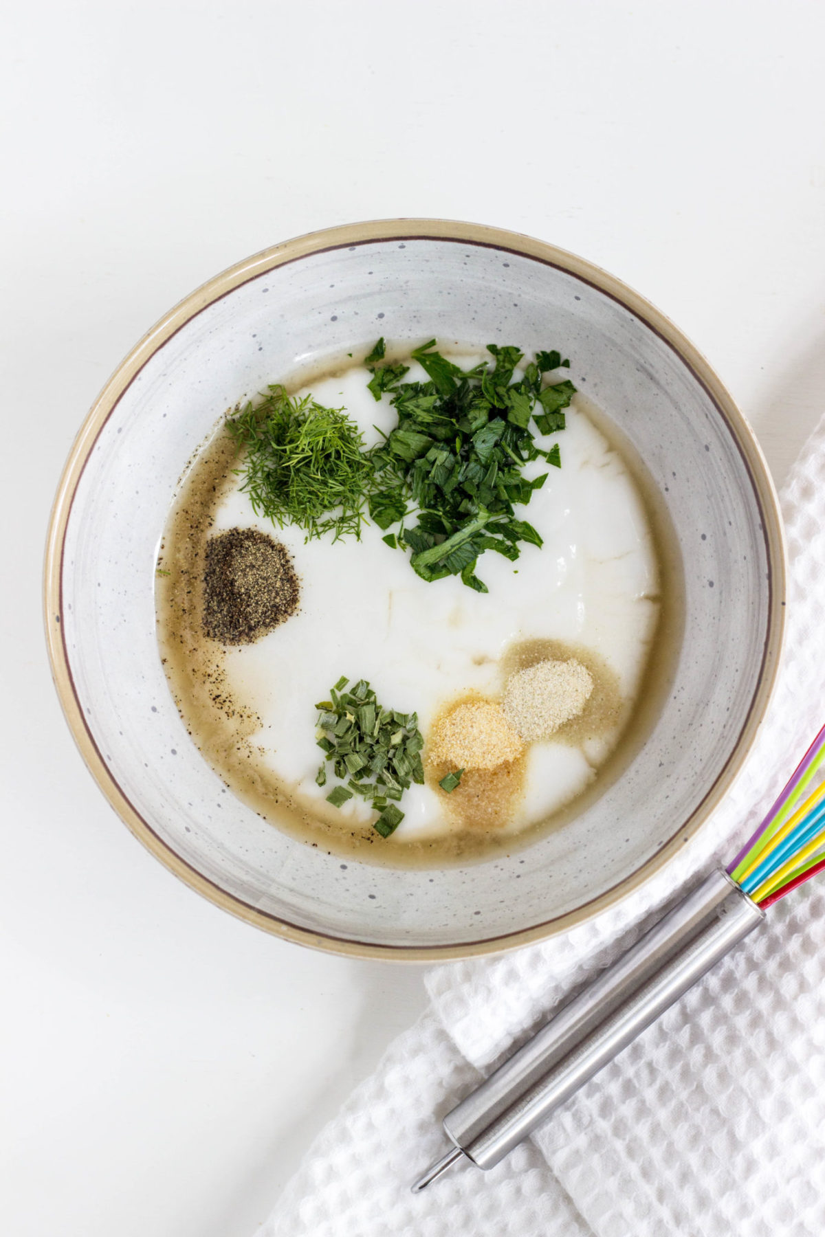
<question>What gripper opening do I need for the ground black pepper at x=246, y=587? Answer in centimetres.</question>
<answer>2.5cm</answer>
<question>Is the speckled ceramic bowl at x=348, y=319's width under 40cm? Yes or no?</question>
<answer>Yes</answer>
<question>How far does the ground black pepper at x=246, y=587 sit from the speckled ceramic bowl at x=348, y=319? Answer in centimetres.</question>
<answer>7.4cm</answer>
